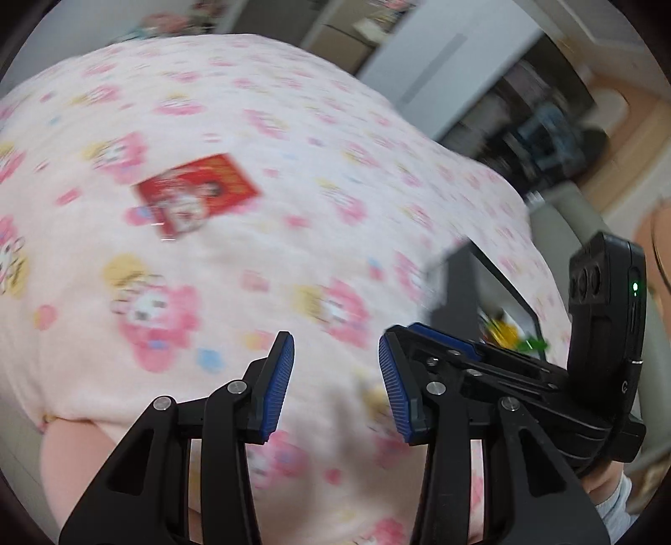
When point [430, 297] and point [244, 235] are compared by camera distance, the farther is point [430, 297].
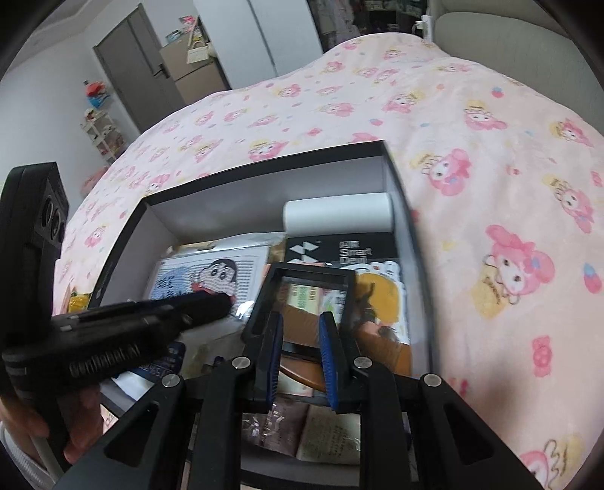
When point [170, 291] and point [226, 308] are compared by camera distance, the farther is point [170, 291].
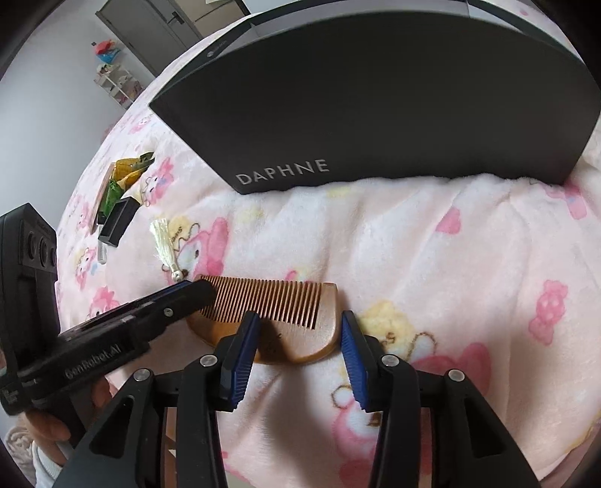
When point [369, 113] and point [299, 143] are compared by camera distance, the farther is point [299, 143].
